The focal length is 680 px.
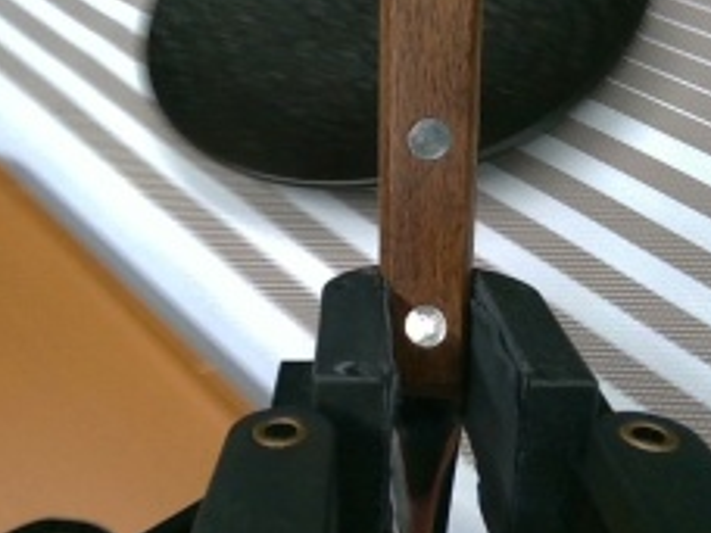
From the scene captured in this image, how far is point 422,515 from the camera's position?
0.09 metres

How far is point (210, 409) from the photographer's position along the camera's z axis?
0.22 m

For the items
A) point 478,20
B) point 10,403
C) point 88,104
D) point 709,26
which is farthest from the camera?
point 88,104

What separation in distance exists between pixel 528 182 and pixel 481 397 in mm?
169

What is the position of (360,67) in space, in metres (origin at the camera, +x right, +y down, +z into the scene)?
(0.002, -0.080, 0.273)

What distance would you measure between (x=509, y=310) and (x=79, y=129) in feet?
0.88

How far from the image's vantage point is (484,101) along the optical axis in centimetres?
24.5

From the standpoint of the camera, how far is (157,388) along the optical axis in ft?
0.73

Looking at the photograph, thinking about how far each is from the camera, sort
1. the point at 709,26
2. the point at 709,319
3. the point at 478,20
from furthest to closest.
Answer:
the point at 709,26 > the point at 709,319 > the point at 478,20

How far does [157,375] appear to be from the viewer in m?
0.23

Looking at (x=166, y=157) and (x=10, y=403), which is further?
(x=166, y=157)

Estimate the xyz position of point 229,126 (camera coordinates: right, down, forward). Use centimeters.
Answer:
(-4.8, -5.4, 26.0)

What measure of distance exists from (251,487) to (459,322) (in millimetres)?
39

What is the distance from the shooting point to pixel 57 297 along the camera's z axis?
9.93 inches

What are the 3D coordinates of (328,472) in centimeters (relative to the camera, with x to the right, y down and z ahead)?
(-0.2, 1.9, 6.2)

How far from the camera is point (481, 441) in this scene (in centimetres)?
8.5

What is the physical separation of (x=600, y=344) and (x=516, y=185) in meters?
0.07

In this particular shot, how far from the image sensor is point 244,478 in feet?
0.20

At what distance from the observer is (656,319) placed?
20.7 centimetres

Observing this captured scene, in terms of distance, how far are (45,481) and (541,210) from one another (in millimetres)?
187

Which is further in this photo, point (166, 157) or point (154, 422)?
point (166, 157)

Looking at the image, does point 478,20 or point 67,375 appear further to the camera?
point 67,375

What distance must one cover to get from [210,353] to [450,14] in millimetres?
171
